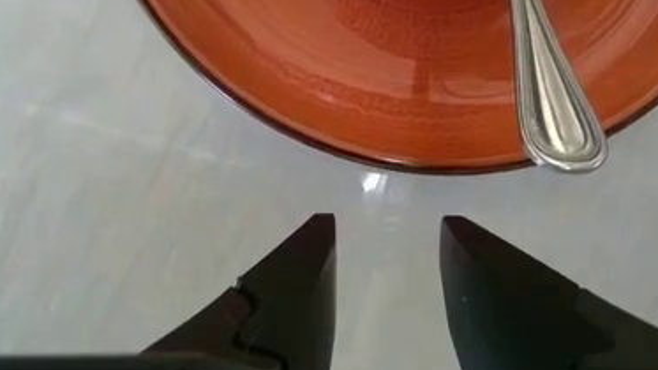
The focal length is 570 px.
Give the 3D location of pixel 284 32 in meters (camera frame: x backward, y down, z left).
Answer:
(-0.218, -0.059, 0.017)

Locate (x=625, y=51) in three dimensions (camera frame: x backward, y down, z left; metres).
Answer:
(-0.223, -0.054, -0.119)

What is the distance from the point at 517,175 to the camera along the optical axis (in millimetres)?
241

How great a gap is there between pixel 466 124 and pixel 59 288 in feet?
0.56

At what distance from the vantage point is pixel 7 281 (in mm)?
227

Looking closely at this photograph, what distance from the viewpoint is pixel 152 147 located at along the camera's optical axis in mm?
230

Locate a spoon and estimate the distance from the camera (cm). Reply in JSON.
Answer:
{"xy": [531, 29], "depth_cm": 14.7}

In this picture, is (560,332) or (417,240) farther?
(417,240)

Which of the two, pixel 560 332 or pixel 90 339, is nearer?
pixel 560 332

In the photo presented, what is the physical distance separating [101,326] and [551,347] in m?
0.20

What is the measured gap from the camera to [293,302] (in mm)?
71

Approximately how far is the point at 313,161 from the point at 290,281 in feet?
0.52

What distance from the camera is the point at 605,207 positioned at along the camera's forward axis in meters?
0.24

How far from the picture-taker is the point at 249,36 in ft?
0.70

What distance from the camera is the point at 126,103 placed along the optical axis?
22.9 cm

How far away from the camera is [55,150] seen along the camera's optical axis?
0.745 feet

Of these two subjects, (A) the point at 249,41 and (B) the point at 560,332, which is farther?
(A) the point at 249,41

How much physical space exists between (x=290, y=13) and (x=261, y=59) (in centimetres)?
2.4
